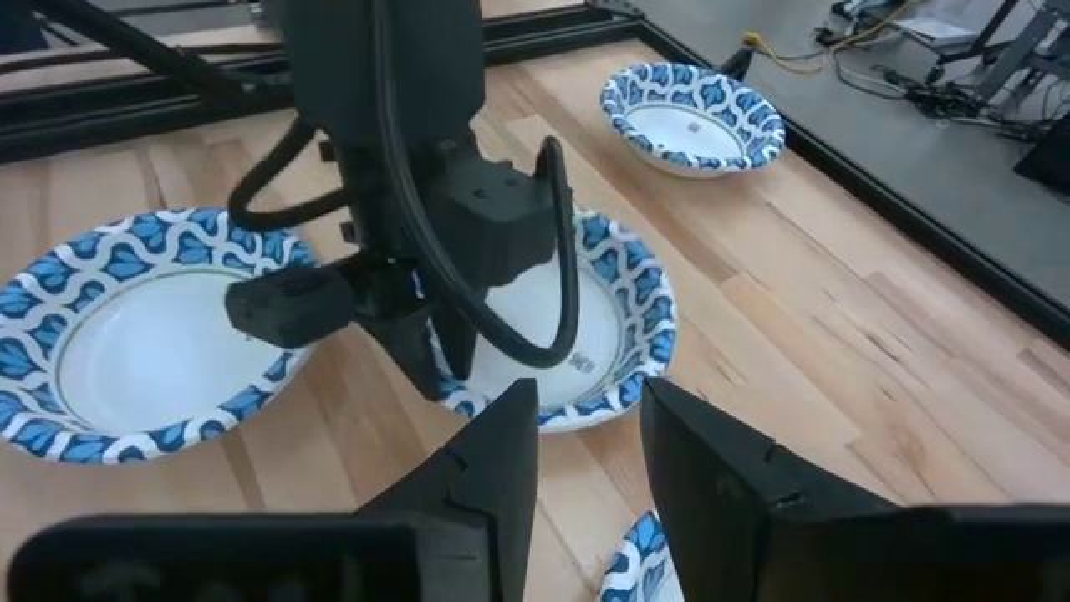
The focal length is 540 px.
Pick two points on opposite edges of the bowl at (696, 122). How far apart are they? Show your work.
Actual span ≈ 18.1 cm
Opposite edges: (601, 91), (781, 151)
Apparent span = √((781 - 601)² + (151 - 91)²) = 190 px
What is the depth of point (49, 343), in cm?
31.9
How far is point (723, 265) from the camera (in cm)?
45.8
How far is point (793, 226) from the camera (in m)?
0.50
